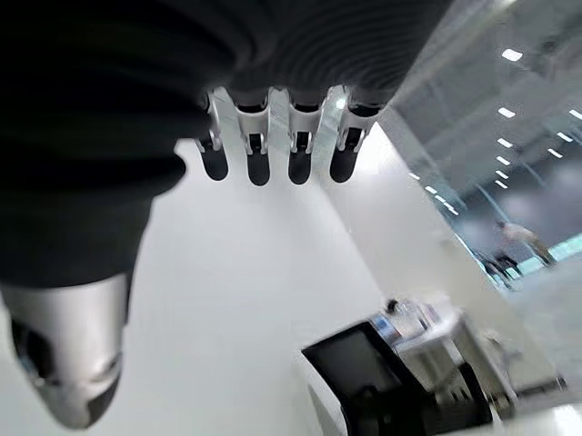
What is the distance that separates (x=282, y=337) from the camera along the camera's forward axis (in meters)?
0.939

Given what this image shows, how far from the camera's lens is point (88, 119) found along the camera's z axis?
0.045 meters

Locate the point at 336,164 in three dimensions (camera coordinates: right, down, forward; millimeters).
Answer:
(37, -42, 180)

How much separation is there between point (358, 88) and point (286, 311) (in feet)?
3.203

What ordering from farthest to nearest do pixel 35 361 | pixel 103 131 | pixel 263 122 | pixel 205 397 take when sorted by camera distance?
pixel 205 397, pixel 263 122, pixel 35 361, pixel 103 131

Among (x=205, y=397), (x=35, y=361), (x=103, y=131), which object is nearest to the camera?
(x=103, y=131)

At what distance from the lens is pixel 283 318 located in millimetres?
979

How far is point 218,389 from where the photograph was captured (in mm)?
739

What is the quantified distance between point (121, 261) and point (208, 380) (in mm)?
775

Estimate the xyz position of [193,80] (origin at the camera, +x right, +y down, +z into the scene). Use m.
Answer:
(-0.015, -0.027, 0.051)

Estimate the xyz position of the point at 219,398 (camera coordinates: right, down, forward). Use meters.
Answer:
(-0.146, 0.423, 0.731)

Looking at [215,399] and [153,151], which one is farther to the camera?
[215,399]

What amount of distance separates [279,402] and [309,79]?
0.949 metres

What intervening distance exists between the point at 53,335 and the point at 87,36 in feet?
0.199

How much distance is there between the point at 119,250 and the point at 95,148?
0.022 metres

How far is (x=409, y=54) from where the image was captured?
0.228 feet

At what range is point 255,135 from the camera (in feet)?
0.524

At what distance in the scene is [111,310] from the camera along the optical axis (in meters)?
0.068

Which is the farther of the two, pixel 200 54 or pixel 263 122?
pixel 263 122

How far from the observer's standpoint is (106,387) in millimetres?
80

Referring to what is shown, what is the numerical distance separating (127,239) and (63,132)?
23 millimetres

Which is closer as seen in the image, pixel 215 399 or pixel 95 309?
pixel 95 309

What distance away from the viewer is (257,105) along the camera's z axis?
0.431 feet
